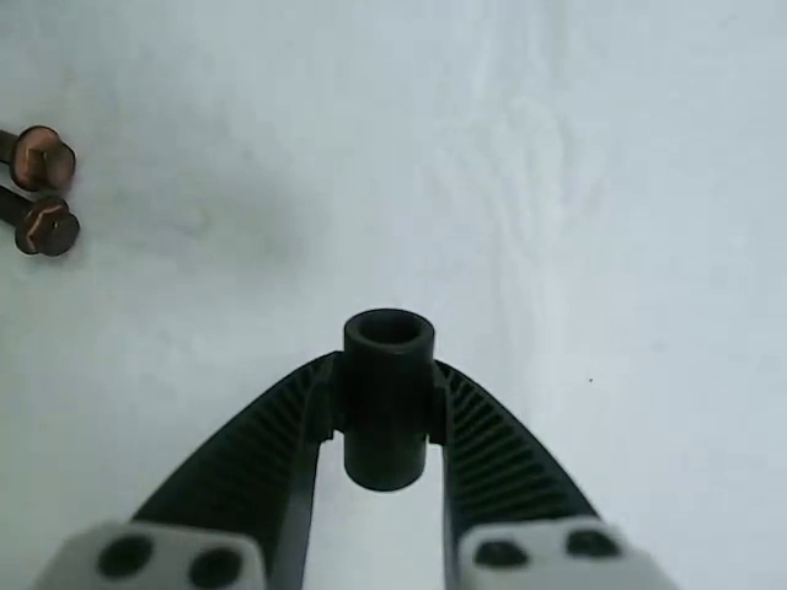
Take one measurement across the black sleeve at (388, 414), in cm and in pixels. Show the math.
Actual span: about 4.3 cm
Edge pixels: (388, 309), (388, 491)
Apparent span = 491 - 309 = 182 px
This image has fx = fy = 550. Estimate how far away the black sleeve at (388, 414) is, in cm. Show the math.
Distance from the camera = focal length * actual span / apparent span = 550 * 4.3 / 182 = 13.0 cm
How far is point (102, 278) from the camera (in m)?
0.192
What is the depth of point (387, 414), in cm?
12.1
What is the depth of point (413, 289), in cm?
19.0
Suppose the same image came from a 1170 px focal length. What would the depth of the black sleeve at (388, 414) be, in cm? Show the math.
Distance from the camera = focal length * actual span / apparent span = 1170 * 4.3 / 182 = 27.6 cm
